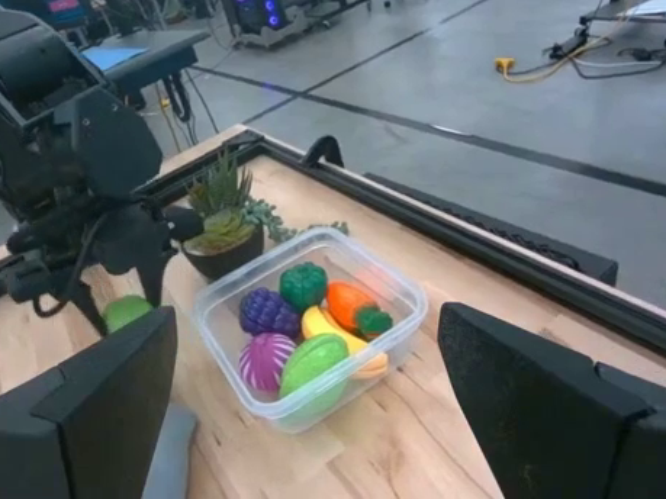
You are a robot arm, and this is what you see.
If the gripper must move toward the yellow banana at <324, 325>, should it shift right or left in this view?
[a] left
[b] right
b

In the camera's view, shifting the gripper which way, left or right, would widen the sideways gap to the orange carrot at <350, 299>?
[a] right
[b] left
b

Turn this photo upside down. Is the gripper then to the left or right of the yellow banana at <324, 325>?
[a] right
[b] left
a

